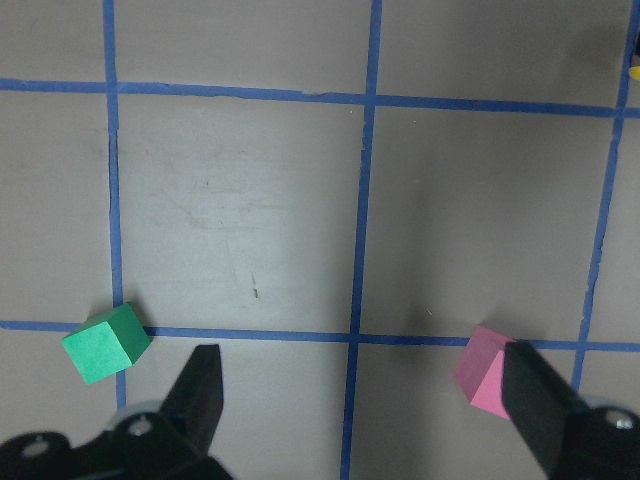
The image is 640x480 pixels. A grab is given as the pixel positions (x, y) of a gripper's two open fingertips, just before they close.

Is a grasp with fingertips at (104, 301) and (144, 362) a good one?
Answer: Yes

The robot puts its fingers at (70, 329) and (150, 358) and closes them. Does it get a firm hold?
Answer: Yes

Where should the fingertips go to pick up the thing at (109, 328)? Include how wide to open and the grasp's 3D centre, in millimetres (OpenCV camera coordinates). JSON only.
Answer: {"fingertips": [[96, 299], [125, 377]], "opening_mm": 84, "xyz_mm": [-213, 98, 458]}

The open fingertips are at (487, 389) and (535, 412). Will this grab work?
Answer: No

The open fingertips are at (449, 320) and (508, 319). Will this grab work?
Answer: No

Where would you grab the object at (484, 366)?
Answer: [[455, 357], [505, 380]]

